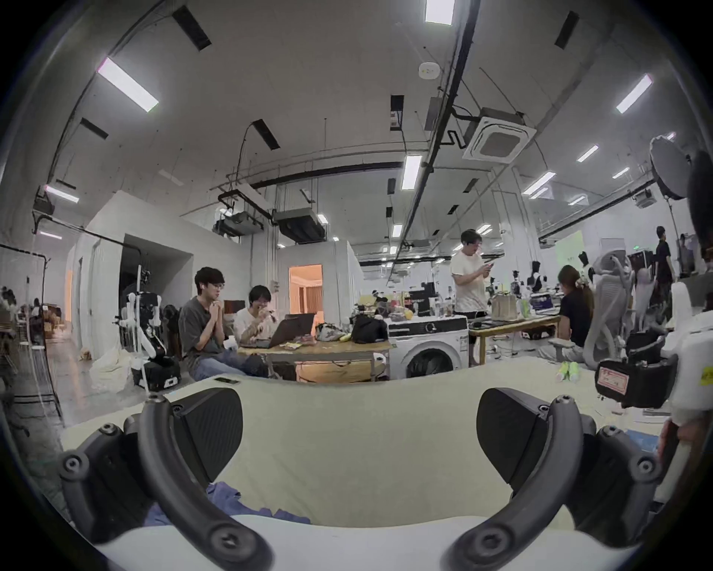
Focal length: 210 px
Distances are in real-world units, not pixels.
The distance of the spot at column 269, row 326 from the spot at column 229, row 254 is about 15 ft.
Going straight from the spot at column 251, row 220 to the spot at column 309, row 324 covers 16 ft.
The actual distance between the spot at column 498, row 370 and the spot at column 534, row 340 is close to 11 ft.
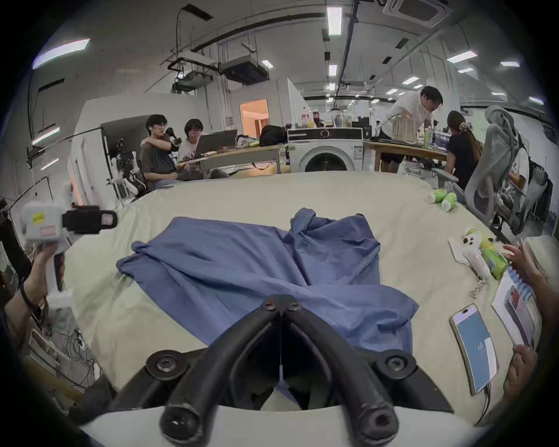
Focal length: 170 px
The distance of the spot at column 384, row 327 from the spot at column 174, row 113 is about 20 ft.
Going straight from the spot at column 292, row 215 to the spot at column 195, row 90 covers 23 ft.
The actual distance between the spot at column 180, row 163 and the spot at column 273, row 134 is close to 3 ft.
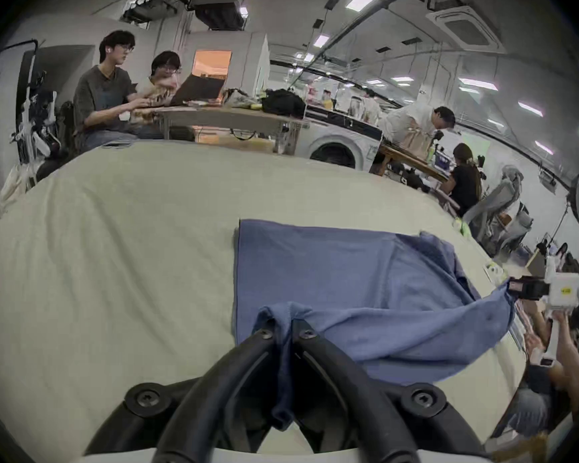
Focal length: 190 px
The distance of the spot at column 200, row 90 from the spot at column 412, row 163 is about 5 ft.
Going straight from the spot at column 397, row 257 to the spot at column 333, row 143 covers 3 ft.
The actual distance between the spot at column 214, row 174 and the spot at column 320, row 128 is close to 3 ft.
